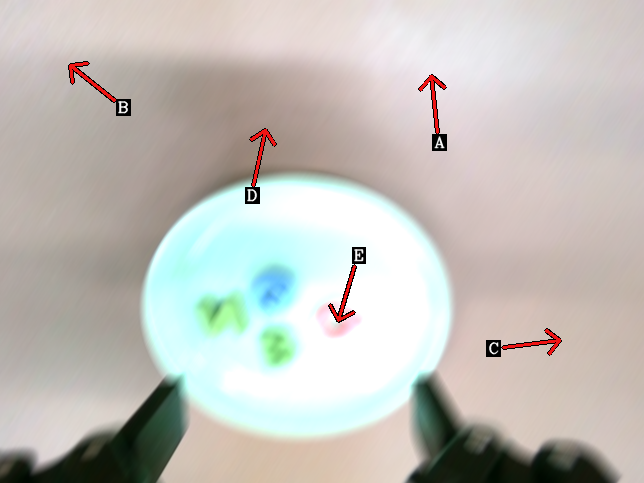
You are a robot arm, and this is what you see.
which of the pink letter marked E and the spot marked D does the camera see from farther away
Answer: the pink letter marked E
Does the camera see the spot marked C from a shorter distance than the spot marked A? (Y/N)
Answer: N
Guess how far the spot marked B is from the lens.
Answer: around 221 millimeters
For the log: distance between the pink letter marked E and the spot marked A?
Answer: around 170 millimeters
